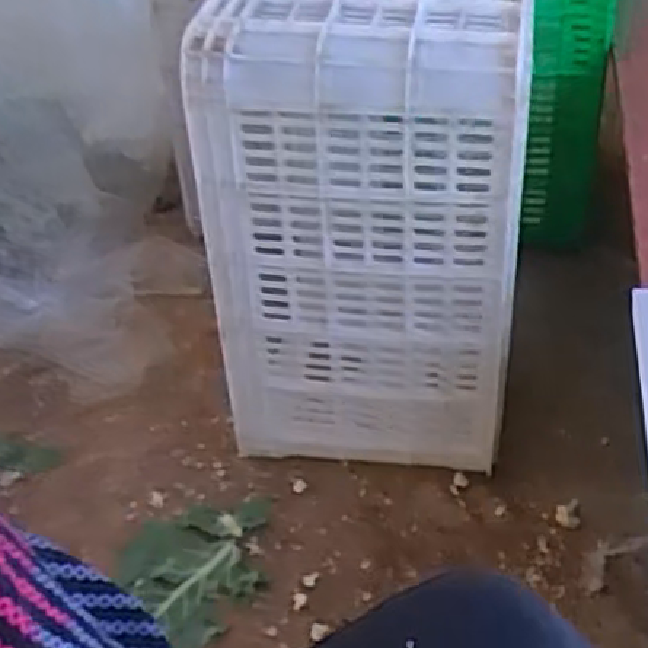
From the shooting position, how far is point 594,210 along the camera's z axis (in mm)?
1363

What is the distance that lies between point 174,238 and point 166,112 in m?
0.174

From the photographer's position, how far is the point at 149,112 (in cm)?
132.1

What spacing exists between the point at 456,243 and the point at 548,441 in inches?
13.54

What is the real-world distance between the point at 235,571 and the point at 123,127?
64.9 cm

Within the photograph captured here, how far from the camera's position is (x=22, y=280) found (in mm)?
1311

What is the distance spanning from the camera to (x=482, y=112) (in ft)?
2.588

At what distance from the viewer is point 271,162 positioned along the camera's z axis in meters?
0.845

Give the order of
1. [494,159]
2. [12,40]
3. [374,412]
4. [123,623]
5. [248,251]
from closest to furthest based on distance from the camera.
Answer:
[123,623] → [494,159] → [248,251] → [374,412] → [12,40]

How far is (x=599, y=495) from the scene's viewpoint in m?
1.033

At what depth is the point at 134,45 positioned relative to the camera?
4.050 ft

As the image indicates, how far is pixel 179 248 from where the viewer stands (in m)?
1.360

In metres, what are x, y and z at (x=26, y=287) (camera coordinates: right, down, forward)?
(-0.390, -0.049, 1.302)

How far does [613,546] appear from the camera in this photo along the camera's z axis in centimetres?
99.2

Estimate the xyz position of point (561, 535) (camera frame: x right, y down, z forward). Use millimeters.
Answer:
(250, 223, 1017)

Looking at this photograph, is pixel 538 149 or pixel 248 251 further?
pixel 538 149

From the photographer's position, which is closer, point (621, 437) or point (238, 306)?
point (238, 306)

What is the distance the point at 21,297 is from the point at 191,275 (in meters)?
0.221

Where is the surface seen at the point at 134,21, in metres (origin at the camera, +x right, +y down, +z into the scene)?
(-0.235, -0.376, 1.204)

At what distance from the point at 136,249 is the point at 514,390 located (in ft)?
1.897

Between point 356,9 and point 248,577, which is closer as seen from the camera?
point 356,9

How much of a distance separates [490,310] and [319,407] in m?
0.219

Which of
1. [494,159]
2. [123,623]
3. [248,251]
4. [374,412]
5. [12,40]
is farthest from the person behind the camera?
[12,40]
